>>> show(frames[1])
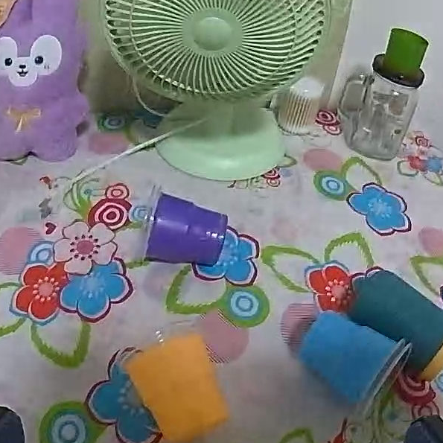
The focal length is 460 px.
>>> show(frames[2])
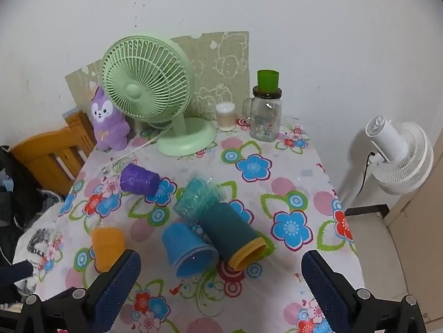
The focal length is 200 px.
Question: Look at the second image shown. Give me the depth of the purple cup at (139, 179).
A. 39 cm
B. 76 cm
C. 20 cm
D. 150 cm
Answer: A. 39 cm

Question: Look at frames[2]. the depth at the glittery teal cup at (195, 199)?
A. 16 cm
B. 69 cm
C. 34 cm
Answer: C. 34 cm

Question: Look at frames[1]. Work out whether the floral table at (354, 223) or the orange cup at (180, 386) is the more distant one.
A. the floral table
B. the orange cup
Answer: A. the floral table

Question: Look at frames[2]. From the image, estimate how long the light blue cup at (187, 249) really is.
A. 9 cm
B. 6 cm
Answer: A. 9 cm

